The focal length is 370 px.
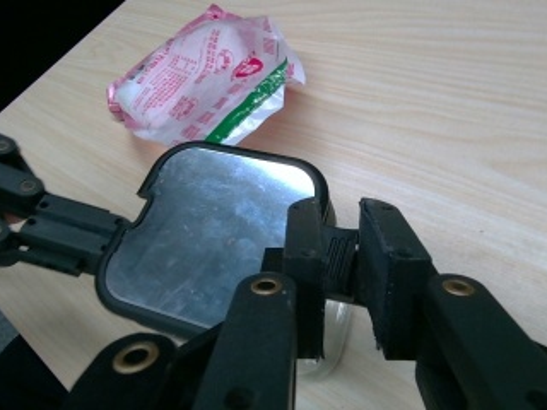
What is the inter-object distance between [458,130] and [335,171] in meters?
0.084

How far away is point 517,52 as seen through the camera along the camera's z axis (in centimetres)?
24.7

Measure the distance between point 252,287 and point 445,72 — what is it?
255 millimetres

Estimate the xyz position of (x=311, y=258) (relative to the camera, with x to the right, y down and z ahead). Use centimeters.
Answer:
(0.8, 1.1, 7.4)

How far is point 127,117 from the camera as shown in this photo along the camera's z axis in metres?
0.324

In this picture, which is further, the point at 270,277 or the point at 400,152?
the point at 400,152

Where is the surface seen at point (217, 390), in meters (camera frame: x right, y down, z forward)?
(-0.007, 0.024, 0.048)

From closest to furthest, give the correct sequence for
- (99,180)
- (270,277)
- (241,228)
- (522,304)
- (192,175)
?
(270,277) < (241,228) < (192,175) < (522,304) < (99,180)

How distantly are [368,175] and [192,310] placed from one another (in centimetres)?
16.1

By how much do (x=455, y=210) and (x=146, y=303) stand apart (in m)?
0.168

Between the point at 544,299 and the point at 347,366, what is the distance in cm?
10.0

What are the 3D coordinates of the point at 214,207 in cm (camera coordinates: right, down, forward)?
(-2.1, 0.1, 13.4)

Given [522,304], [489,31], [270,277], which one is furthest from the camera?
[489,31]

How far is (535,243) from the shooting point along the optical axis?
179 millimetres

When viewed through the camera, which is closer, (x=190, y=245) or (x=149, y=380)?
(x=149, y=380)

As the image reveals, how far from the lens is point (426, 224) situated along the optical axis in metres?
0.206

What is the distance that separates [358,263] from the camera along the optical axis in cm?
9.9

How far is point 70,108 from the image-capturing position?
0.408 meters

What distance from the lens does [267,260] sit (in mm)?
95

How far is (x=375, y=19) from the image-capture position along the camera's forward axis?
0.318 meters

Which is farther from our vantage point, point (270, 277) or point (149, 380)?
point (270, 277)

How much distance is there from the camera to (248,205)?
13.0 centimetres

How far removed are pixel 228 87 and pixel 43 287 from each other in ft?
0.653
